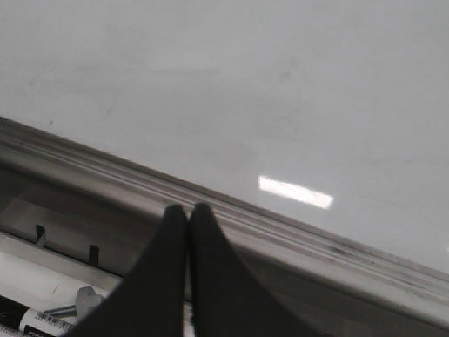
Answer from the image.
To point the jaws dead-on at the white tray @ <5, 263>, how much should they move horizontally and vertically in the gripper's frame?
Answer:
Left: 13.0 centimeters; down: 13.2 centimeters
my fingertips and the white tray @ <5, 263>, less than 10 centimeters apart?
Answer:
No
